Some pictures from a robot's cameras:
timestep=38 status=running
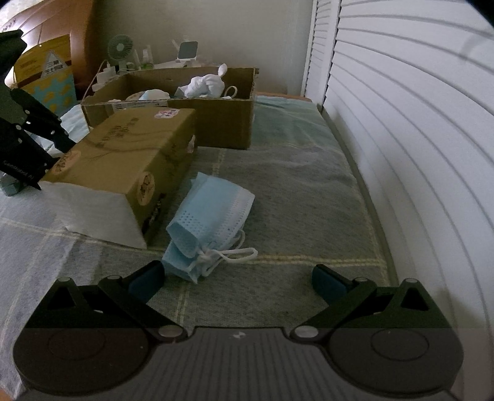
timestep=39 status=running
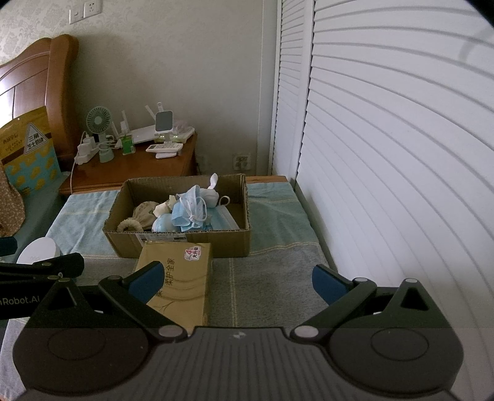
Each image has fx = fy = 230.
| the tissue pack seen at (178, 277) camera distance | 25.7 cm |
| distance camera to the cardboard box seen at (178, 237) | 31.3 cm |
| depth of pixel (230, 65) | 79.6 cm |
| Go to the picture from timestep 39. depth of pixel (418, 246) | 16.5 cm |
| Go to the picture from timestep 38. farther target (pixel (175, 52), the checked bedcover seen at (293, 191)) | Pixel (175, 52) |
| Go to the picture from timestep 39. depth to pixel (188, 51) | 74.2 cm |
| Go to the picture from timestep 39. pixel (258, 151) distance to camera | 104.4 cm |
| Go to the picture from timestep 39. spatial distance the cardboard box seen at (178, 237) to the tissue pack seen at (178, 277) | 7.1 cm |
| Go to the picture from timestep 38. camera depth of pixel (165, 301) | 13.6 cm |
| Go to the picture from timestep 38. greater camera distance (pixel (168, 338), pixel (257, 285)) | Pixel (257, 285) |
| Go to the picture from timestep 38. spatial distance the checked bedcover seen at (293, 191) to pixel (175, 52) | 91.8 cm |
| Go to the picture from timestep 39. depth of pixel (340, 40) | 25.1 cm |
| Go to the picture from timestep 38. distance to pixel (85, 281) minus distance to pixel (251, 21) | -52.6 cm |
